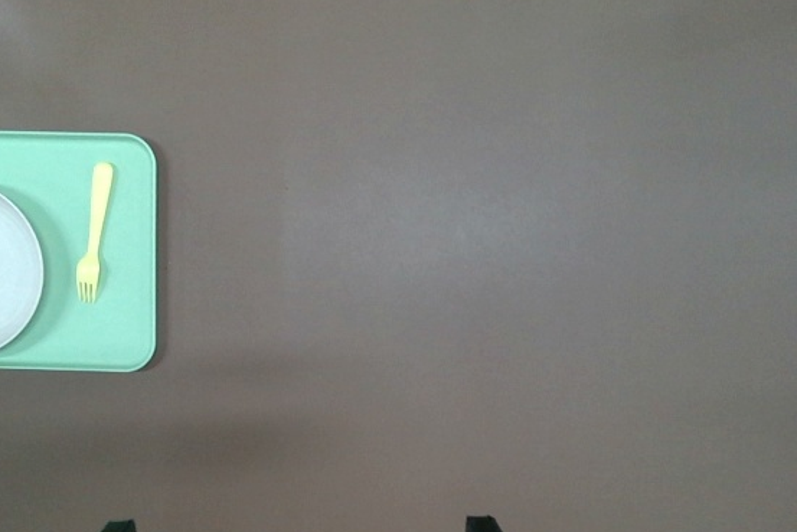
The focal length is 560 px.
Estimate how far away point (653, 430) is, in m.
0.640
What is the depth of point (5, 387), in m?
0.647
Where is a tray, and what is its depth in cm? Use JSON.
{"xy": [39, 169], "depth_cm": 62.3}
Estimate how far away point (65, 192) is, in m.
0.625
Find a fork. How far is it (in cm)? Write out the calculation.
Pixel: (87, 270)
Opposite edges: (84, 302), (102, 163)
Span in pixels = √((102 - 84)² + (302 - 163)²) = 140 px
Real span ≈ 15.7 cm
Distance from the camera = focal length × real span / span in pixels = 560 × 15.7 / 140 = 62.8 cm
